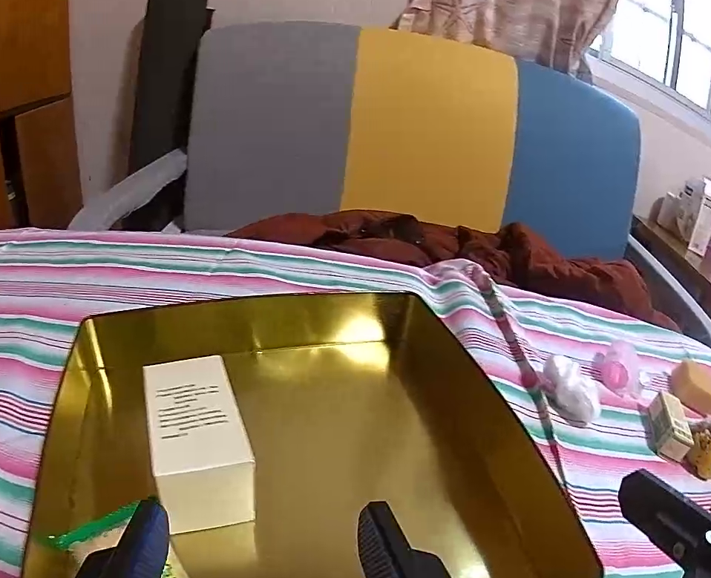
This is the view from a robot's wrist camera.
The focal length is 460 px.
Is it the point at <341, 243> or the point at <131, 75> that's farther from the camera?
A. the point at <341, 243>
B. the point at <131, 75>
B. the point at <131, 75>
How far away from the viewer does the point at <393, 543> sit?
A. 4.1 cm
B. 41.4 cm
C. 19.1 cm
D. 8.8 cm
D. 8.8 cm
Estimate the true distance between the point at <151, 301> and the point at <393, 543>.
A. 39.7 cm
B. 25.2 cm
A. 39.7 cm
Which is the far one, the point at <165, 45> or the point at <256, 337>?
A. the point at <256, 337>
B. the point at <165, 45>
B. the point at <165, 45>
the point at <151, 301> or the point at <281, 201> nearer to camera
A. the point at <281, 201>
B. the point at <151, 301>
B. the point at <151, 301>
